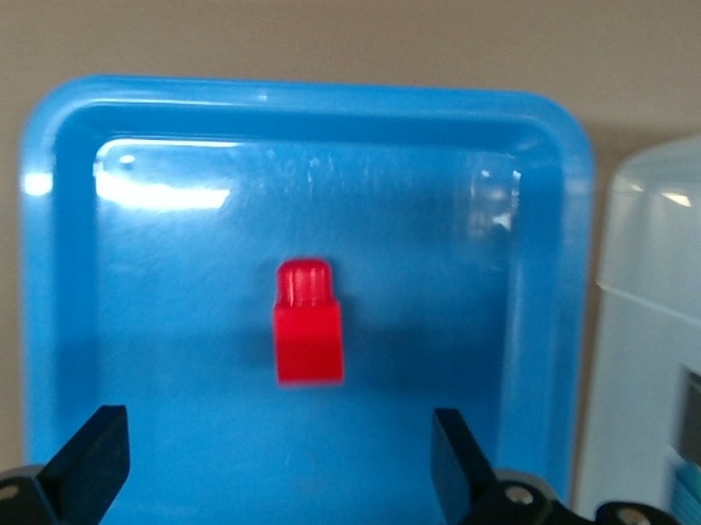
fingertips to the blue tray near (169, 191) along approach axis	10.0 centimeters
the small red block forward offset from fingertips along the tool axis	7.1 centimeters
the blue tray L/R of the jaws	Left
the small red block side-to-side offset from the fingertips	Right: 0.7 centimeters
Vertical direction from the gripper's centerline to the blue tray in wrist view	Up
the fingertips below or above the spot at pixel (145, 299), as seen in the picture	Below
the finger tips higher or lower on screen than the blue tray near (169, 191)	Lower
